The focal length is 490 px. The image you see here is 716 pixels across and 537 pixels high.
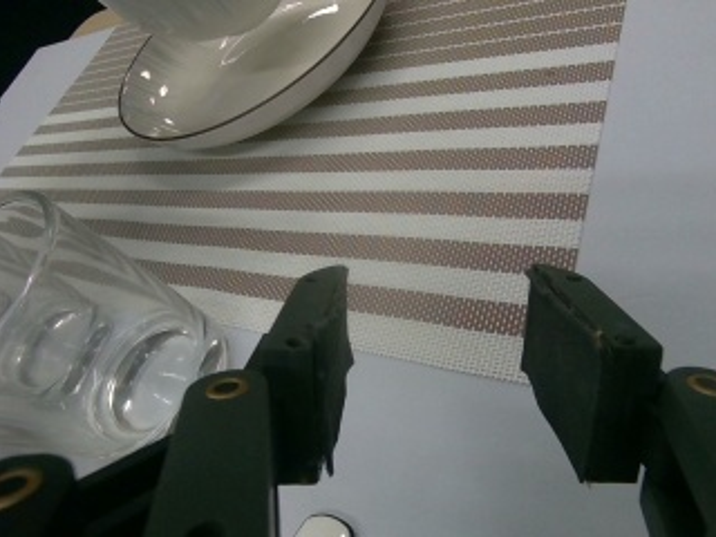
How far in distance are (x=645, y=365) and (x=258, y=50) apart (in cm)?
31.8

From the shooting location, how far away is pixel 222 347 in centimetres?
20.4

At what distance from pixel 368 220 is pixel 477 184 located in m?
0.048

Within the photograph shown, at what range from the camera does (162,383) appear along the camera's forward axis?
0.678 ft

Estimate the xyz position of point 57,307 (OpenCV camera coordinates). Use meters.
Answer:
(-0.089, 0.012, 0.150)

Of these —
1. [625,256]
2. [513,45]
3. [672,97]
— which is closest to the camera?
[625,256]

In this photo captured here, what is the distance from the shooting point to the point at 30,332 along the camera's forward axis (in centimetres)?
14.1

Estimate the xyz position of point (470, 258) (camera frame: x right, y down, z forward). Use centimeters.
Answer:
(4.1, -0.4, 17.4)

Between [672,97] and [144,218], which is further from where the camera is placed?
[144,218]

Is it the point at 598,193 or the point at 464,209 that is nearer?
the point at 598,193

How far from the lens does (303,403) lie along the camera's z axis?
0.245 feet

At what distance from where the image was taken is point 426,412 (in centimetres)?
15.3

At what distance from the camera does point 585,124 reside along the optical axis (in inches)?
7.11

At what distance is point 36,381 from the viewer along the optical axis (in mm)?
157

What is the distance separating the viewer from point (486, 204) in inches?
7.19

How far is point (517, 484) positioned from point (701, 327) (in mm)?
67

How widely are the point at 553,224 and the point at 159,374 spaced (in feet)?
0.551
